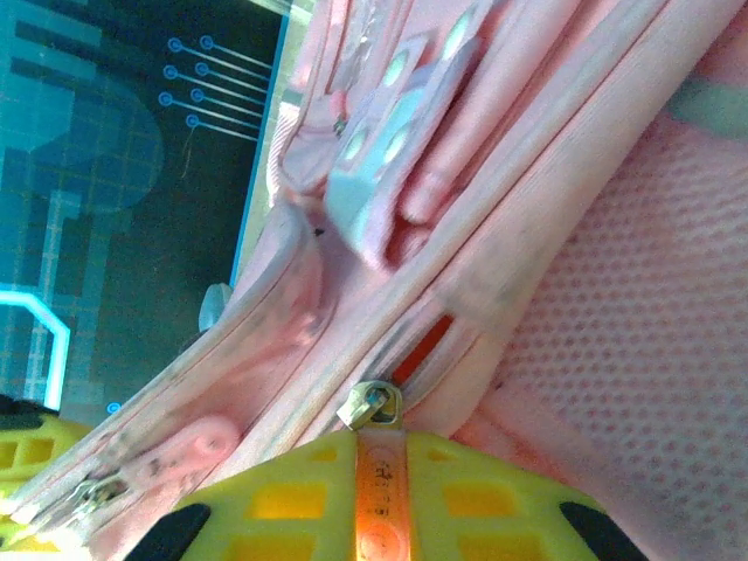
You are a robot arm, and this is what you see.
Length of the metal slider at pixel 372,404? around 12 mm
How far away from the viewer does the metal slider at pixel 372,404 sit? around 88 mm
